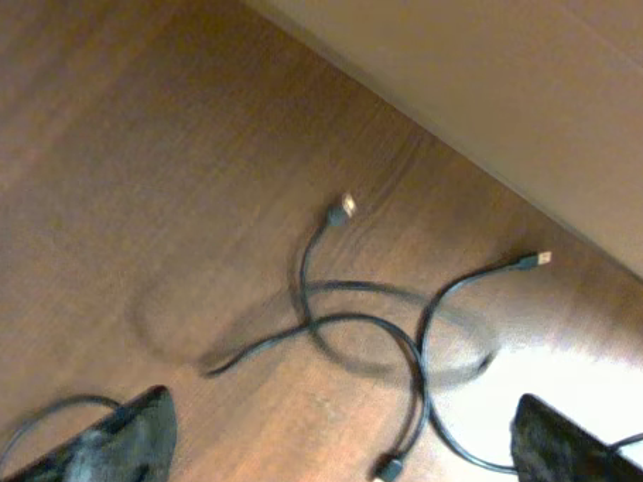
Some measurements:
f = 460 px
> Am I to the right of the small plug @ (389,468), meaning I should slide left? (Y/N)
N
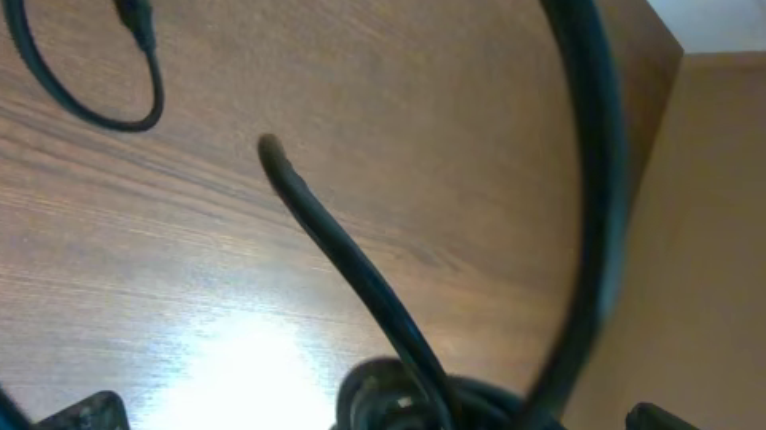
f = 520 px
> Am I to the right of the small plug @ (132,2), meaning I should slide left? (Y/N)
Y
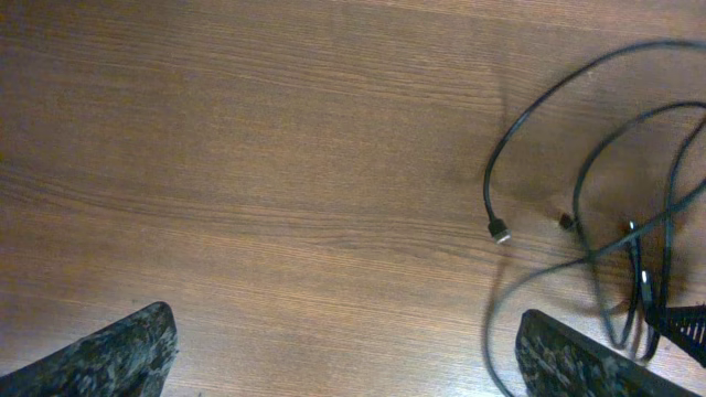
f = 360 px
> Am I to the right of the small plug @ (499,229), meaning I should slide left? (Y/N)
N
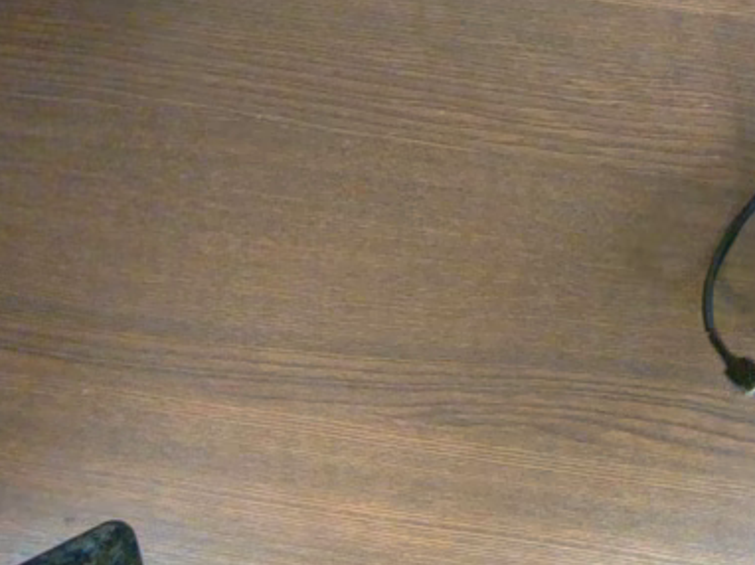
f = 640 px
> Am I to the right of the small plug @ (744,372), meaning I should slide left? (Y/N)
N
